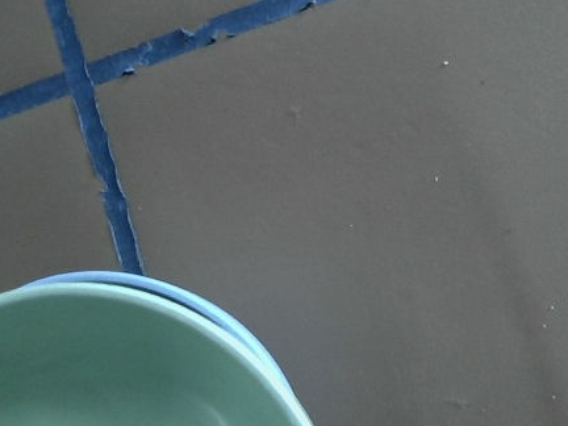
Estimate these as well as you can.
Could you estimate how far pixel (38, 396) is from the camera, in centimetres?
approximately 18.9 cm

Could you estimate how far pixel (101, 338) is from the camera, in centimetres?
approximately 18.6 cm

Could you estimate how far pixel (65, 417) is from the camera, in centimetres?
approximately 19.2 cm

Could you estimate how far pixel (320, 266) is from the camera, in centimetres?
approximately 23.7 cm

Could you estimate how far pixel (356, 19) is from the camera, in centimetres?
approximately 23.7 cm

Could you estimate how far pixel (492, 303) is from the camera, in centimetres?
approximately 22.7 cm

